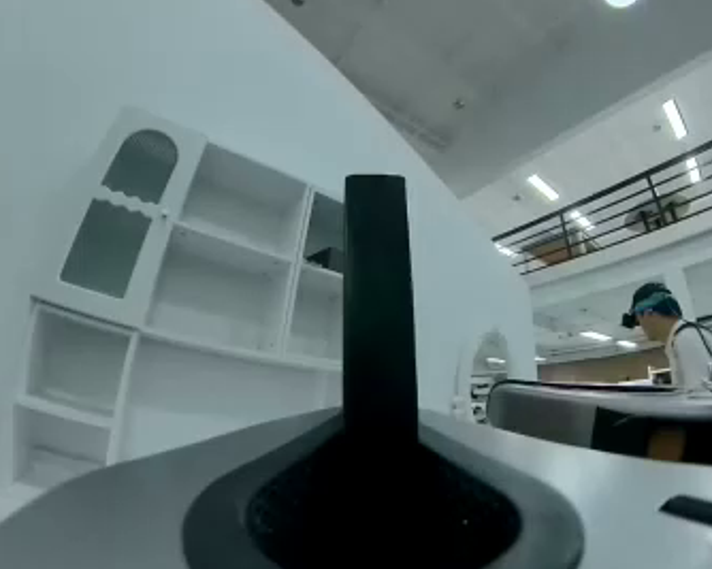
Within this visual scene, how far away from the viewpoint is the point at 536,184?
4.872 meters

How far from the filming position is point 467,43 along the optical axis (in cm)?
366.2

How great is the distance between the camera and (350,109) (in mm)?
1860

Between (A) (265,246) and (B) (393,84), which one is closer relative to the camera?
(A) (265,246)

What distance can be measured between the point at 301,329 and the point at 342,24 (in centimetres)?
438.1

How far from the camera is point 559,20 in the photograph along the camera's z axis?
10.022 ft

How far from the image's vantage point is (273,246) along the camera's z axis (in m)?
1.299

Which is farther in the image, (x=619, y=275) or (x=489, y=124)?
(x=489, y=124)

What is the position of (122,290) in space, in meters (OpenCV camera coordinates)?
(-0.628, 0.028, 0.767)

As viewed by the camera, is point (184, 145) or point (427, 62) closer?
point (184, 145)

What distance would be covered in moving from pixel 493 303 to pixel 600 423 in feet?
7.423

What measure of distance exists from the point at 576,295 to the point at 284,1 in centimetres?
569.5

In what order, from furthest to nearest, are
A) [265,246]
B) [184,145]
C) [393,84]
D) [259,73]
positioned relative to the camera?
1. [393,84]
2. [259,73]
3. [265,246]
4. [184,145]

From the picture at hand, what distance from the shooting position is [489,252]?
7.673 feet

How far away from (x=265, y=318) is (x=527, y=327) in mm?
2106

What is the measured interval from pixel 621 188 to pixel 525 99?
6.692 feet

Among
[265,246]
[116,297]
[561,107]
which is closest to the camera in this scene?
[116,297]

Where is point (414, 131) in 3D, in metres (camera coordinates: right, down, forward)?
(1.020, -2.684, 5.162)

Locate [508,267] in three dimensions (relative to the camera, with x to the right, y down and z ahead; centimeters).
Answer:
(124.0, -12.5, 245.2)

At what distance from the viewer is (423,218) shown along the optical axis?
1.979 m

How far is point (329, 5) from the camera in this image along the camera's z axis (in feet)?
10.961

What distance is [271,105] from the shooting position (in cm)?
150.2

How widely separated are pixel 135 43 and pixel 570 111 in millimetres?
5025
